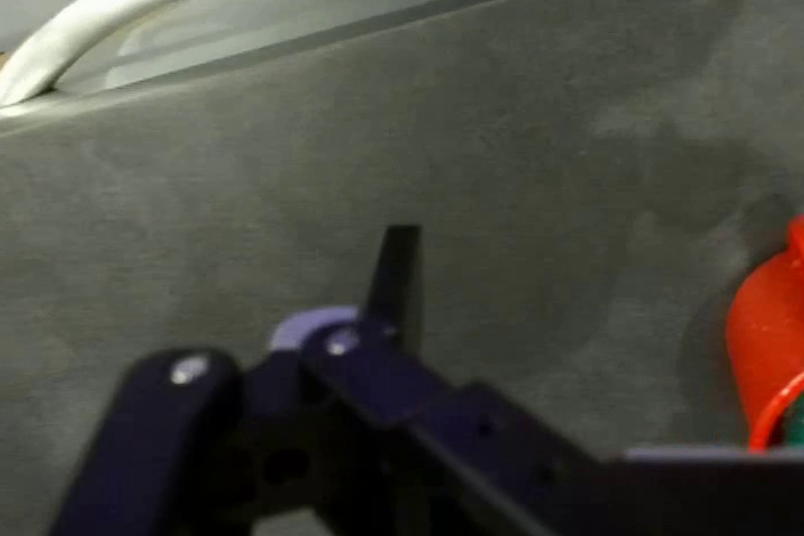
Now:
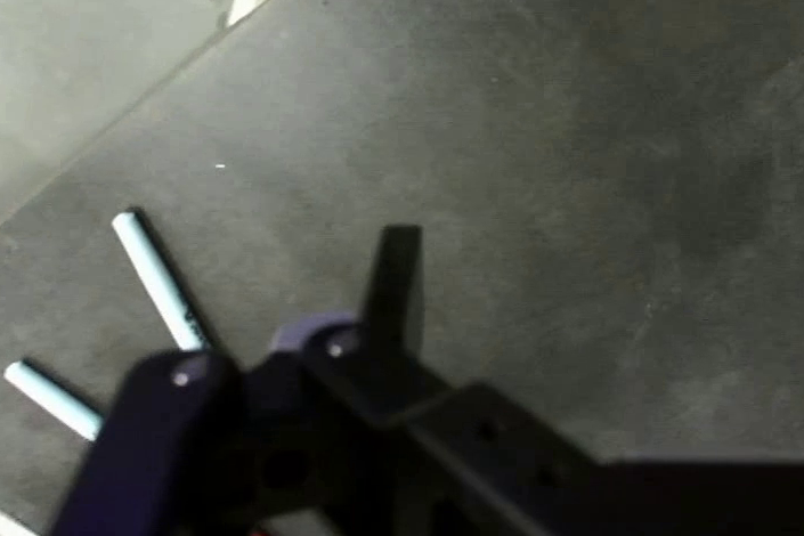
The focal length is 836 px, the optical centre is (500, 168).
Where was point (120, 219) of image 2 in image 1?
out of view
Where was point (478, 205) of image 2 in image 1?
[89, 346]
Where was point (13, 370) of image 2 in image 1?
out of view
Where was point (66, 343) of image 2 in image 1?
out of view
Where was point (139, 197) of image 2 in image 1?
out of view
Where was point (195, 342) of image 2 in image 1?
out of view
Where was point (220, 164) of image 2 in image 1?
out of view
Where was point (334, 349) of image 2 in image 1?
on the gripper
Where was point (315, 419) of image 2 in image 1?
on the gripper
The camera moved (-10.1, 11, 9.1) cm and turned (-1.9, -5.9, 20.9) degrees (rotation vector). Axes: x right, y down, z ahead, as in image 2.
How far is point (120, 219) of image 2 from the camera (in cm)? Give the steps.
In image 1: out of view, so can't triangulate
Depth ≈ 31.4 cm
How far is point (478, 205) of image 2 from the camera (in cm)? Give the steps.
In image 1: (89, 346)
Lens distortion: small
With the camera's turn undone = (89, 346) rotated by (1.9, 5.9, -20.9) degrees = (272, 425)
Parallax in y = 425 - 205 = 220 px
Pixels from centre = 425 - 168 = 257 px
Depth = (focal length · move down - pixels from centre · move ahead) / parallax = (836 · 11 - 257 · 9.1) / 220 = (9196 - 2338.7) / 220 = 6857.3 / 220 = 31.2 cm
